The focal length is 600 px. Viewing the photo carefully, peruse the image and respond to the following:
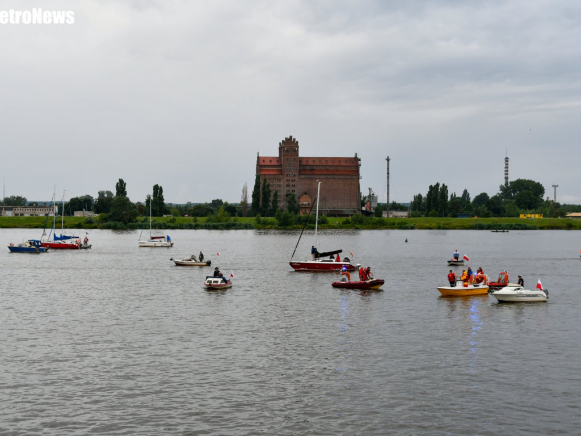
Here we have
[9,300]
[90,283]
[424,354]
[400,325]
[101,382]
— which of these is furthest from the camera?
[90,283]

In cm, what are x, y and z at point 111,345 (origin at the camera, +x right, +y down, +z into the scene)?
(-1116, 794, 3719)

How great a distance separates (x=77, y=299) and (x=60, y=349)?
21.9 meters

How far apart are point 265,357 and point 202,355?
3.70 metres

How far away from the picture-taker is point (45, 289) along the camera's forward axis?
63531 mm

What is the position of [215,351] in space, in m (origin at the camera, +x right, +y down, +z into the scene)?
(-4.48, 7.98, 35.78)

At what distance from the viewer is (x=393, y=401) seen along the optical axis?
27.0 m

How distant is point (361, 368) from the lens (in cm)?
3212

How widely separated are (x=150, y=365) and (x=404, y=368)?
13.8 m

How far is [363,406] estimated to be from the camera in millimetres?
26500

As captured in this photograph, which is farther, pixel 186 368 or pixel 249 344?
pixel 249 344

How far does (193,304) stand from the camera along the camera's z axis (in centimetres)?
5438

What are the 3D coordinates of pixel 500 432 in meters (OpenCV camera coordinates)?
(8.38, 8.56, 23.83)

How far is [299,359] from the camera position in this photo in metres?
34.4

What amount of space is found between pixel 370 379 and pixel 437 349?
805 cm

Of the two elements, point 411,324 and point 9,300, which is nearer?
point 411,324

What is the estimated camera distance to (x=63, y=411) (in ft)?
84.2

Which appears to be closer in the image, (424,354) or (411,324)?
(424,354)

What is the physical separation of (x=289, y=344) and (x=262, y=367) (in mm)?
5617

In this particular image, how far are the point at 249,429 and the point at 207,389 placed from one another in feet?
16.6

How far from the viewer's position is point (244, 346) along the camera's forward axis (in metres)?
37.2

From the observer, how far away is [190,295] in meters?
60.1

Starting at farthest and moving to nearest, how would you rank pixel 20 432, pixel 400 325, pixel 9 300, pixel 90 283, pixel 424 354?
pixel 90 283 > pixel 9 300 > pixel 400 325 > pixel 424 354 > pixel 20 432
